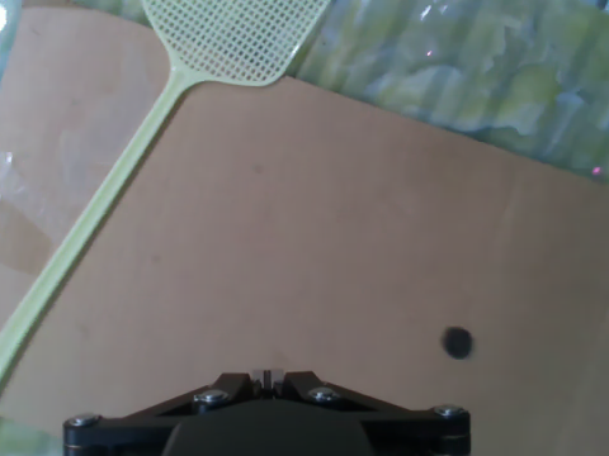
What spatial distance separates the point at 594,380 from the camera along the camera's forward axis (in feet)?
1.317

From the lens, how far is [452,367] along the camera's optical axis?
1.308ft

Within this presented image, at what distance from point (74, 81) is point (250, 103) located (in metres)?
0.120

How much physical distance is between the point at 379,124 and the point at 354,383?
0.177 metres

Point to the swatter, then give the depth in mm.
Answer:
(107, 198), 384 mm

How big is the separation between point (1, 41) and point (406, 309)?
0.330 meters

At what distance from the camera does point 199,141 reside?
384 millimetres

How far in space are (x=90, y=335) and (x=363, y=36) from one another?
277 mm

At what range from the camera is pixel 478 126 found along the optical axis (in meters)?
0.390

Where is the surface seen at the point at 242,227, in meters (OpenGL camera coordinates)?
(-0.042, 0.000, -0.389)

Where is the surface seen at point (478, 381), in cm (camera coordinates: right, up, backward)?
(11.9, -10.5, -40.0)

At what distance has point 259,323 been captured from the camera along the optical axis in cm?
39.4

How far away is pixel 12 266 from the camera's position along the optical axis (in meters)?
0.389

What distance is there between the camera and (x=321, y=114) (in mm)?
384

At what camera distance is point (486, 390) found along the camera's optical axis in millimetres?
400
